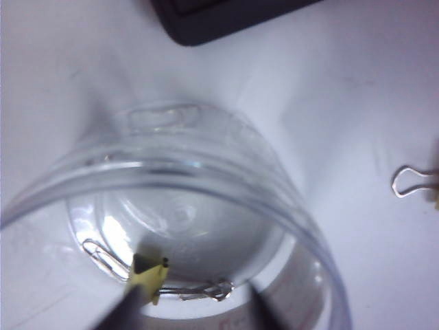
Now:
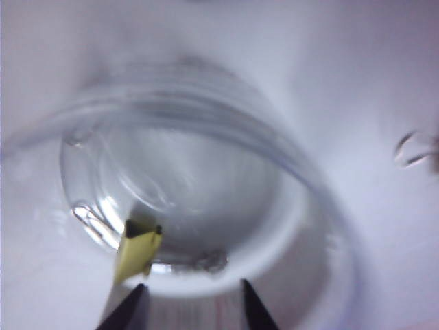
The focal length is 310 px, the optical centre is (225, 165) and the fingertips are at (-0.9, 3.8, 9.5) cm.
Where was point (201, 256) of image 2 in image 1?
[207, 285]
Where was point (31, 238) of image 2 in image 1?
[44, 272]
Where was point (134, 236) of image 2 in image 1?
[143, 271]
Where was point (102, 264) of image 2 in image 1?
[113, 294]
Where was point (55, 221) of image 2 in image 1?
[66, 256]
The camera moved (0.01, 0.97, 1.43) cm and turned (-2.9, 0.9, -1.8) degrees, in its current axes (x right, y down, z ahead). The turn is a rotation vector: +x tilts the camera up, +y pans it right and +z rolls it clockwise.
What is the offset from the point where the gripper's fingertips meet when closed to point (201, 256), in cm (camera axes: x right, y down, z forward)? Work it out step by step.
Same point in image 1: (207, 285)
Lens distortion: small
Corrected for the turn = (207, 285) rotated by (2.9, -0.9, 1.8) degrees = (199, 267)
Shift in y = 267 − 256 = 11 px
Pixels from centre = 267 − 165 = 102 px
Depth = (focal length × move down − pixels from centre × move ahead) ÷ shift = (310 × 0.97 − 102 × 1.43) ÷ 11 = (300.7 − 145.86) ÷ 11 = 154.84 ÷ 11 = 14.1 cm
Right of the camera = (x − centre x) × depth ÷ focal length = (201 − 225) × 14.1 ÷ 310 = -1.1 cm
Down from the camera = (y − centre y) × depth ÷ focal length = (256 − 165) × 14.1 ÷ 310 = 4.1 cm
From the fingertips = (right, down, depth) − fingertips = (-1.1, 4.1, 14.1) − (-0.9, 3.8, 9.5) = (-0.2, 0.3, 4.6) cm
Is that point where the fingertips would close? no
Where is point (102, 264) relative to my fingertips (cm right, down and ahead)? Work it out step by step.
Same point in image 1: (113, 294)
Lens distortion: small
Corrected for the turn = (113, 294) rotated by (2.9, -0.9, 1.8) degrees = (106, 273)
Shift in y = 273 − 264 = 9 px, too small to triangulate
Estimated depth ≈ 14.3 cm
Right of the camera = (x − centre x) × depth ÷ focal length = (102 − 225) × 14.3 ÷ 310 = -5.7 cm
Down from the camera = (y − centre y) × depth ÷ focal length = (264 − 165) × 14.3 ÷ 310 = 4.6 cm
From the fingertips = (right, down, depth) − fingertips = (-5.7, 4.6, 14.3) − (-0.9, 3.8, 9.5) = (-4.8, 0.8, 4.8) cm
Is that point where the fingertips would close? no
